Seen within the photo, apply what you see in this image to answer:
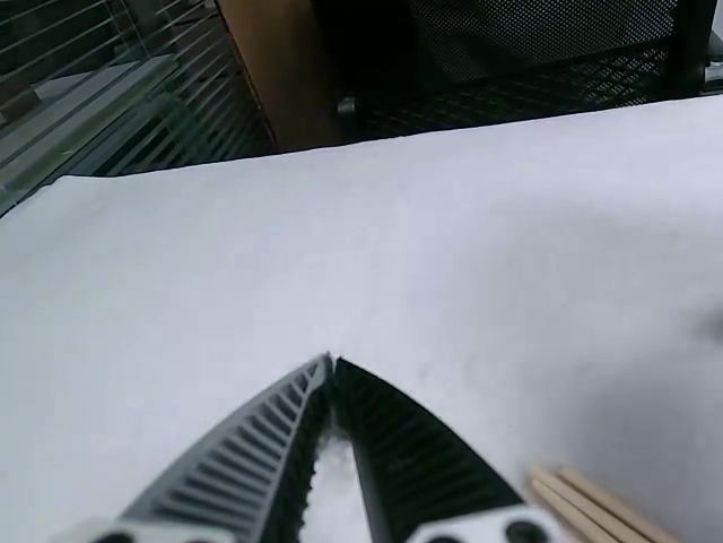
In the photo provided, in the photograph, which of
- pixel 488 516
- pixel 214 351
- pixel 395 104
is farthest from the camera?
pixel 395 104

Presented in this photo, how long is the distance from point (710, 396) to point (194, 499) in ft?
0.737

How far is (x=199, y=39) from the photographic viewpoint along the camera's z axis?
1037mm

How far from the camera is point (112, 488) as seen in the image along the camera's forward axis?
256 millimetres

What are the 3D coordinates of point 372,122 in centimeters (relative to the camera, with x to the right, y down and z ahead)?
(1.6, -24.0, 82.2)

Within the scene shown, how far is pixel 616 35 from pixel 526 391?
1.874 feet

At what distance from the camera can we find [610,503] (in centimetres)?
19.5

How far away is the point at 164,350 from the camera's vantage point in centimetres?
32.9

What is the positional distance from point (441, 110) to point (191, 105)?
520 millimetres

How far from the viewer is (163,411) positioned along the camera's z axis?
0.289m

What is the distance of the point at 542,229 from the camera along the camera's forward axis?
0.331 metres

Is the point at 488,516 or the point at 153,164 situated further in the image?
the point at 153,164

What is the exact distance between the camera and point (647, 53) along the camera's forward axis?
63.6 cm

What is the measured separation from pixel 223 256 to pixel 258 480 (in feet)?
1.066

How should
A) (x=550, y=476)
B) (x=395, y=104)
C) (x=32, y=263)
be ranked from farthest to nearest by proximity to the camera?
(x=395, y=104) → (x=32, y=263) → (x=550, y=476)

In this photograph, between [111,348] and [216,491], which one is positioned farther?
[111,348]

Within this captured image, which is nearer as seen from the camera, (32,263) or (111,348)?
(111,348)

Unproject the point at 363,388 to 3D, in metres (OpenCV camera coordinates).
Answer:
(0.000, 0.028, 0.120)

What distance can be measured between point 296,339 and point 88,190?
390 mm

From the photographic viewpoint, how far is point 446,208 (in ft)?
1.227

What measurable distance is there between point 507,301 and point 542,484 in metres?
0.108

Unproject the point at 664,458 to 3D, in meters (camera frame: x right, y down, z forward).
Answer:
(0.121, 0.075, 0.205)

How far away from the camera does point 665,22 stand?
0.607 metres
